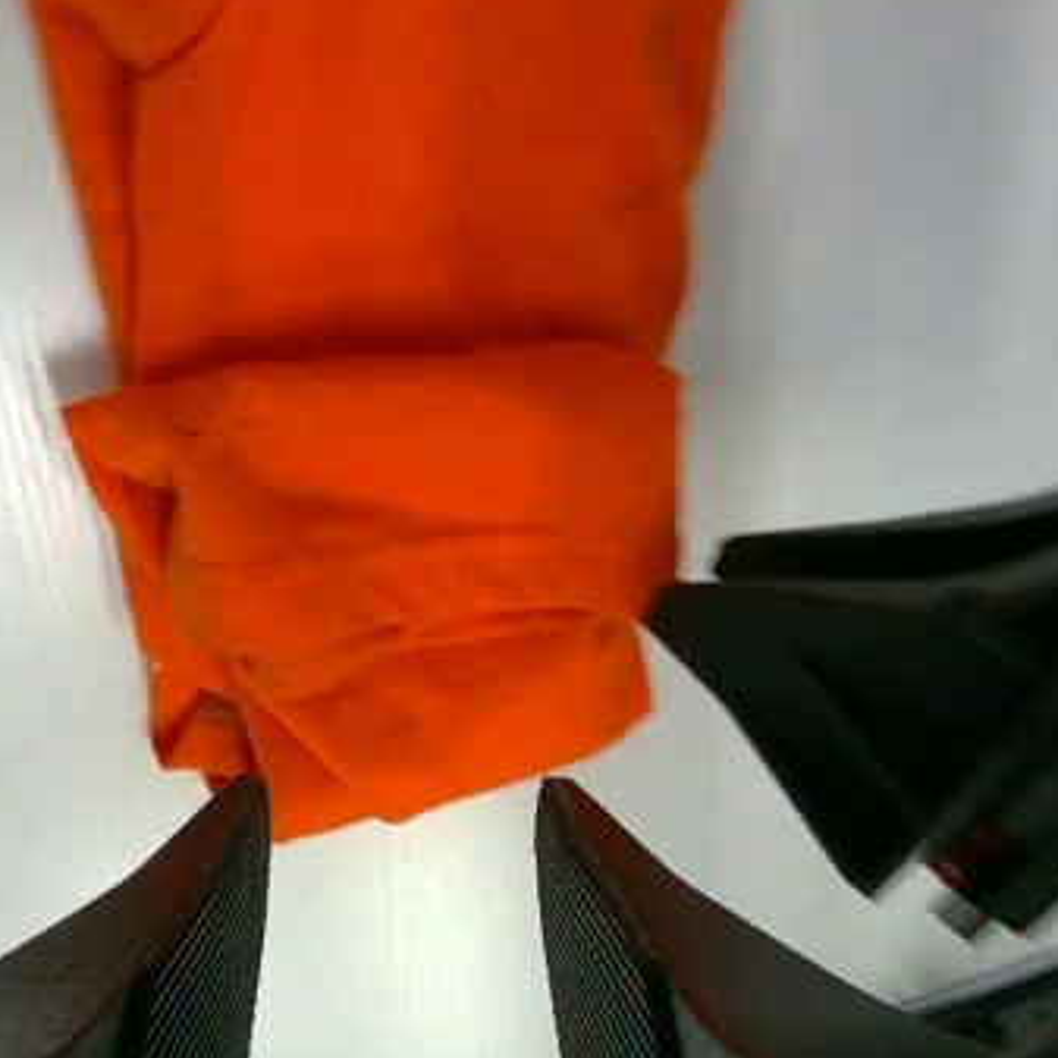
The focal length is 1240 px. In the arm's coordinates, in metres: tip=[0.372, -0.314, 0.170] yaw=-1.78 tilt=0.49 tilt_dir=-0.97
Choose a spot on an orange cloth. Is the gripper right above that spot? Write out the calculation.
Orange cloth: pixel (384, 127)
Going straight down, the gripper lands at: (183, 428)
Gap right in the picture ≈ 0.050 m
Gap up in the picture ≈ 0.056 m
Picture right, in the arm's axes = (cos(yaw), sin(yaw)) = (cos(-1.78), sin(-1.78)) = (-0.208, -0.978)
Picture up, in the arm's axes = (-sin(yaw), cos(yaw)) = (0.978, -0.208)
Move = gap right · picture right + gap up · picture up = 0.050 · (-0.208, -0.978) + 0.056 · (0.978, -0.208) = (0.044, -0.061) m
New position = tip + move = (0.372, -0.314) + (0.044, -0.061) = (0.416, -0.375) m
Length of the move = √(0.044² + (-0.061)²) = 0.075 m
Lined up (within 0.02 m)? 0.075 ≥ 0.02, so no
